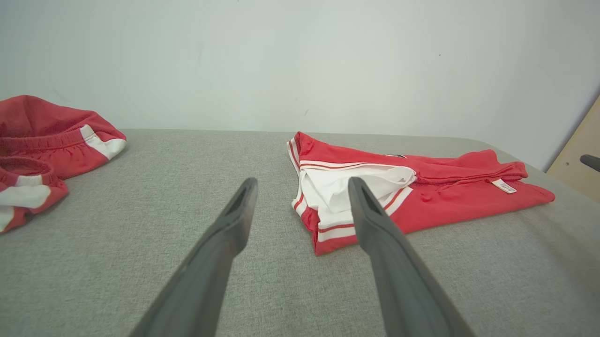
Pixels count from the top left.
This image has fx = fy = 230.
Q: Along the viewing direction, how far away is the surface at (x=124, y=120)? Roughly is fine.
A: About 55 centimetres.
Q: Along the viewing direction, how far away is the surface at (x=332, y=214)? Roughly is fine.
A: About 22 centimetres.
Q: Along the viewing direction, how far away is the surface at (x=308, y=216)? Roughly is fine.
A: About 23 centimetres.
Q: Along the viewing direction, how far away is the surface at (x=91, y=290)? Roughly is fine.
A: About 16 centimetres.
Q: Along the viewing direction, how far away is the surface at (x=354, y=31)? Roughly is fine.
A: About 57 centimetres.
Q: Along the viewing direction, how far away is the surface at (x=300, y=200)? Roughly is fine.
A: About 25 centimetres.
